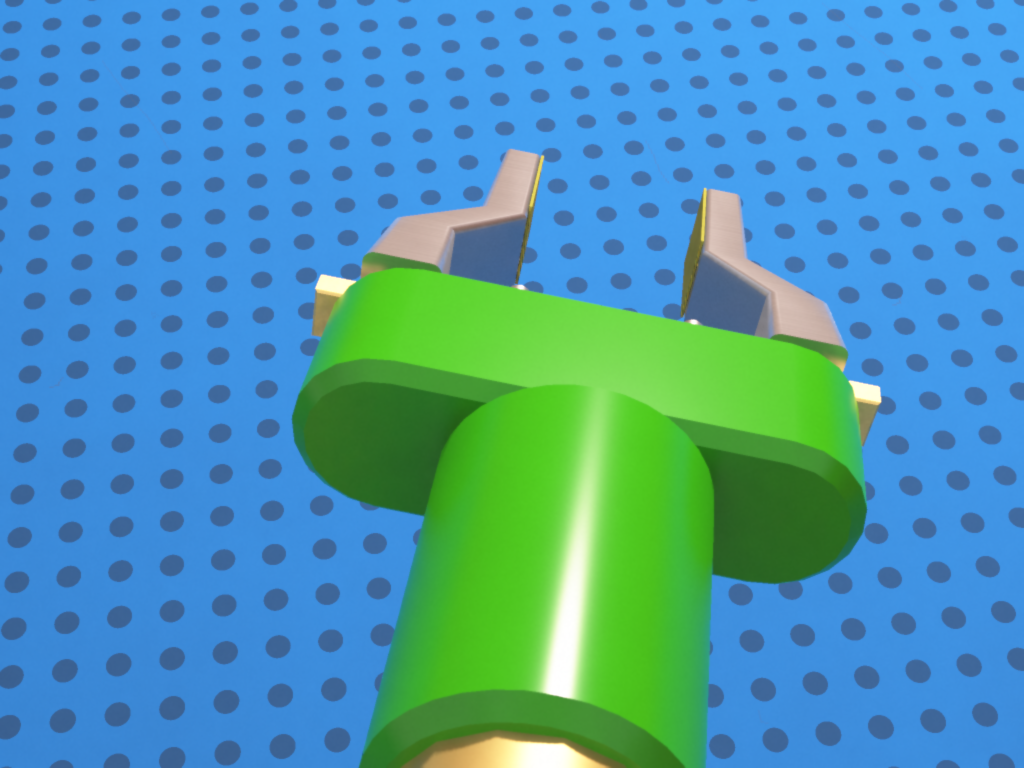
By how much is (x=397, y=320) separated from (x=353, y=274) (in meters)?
0.438

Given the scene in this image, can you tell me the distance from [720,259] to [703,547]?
9.3cm

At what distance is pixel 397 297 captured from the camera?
279 mm

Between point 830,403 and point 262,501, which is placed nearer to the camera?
point 830,403

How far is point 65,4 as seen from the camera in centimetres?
80.9

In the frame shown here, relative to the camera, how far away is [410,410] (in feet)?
0.871

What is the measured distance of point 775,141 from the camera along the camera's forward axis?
0.757 m

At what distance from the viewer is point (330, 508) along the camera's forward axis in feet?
2.080

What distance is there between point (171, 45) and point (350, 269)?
0.181 meters

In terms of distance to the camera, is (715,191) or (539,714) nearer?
(539,714)

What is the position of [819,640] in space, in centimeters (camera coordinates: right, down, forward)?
(12.2, 10.2, 60.2)

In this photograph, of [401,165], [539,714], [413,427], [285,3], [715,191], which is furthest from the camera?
[285,3]

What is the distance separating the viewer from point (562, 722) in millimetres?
199

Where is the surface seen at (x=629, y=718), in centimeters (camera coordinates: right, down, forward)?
(1.6, 4.4, 20.1)

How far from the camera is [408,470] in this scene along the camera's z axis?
0.274 meters

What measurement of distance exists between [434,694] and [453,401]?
7.1 centimetres

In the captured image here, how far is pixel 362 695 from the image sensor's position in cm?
58.7

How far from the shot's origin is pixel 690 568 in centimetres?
23.4

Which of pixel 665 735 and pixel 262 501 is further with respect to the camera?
pixel 262 501

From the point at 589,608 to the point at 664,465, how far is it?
3.9cm

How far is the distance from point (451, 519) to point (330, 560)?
1.286 ft

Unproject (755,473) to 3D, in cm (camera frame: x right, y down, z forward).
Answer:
(4.2, 1.6, 26.4)

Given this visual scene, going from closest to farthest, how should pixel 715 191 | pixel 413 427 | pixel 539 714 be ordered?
1. pixel 539 714
2. pixel 413 427
3. pixel 715 191
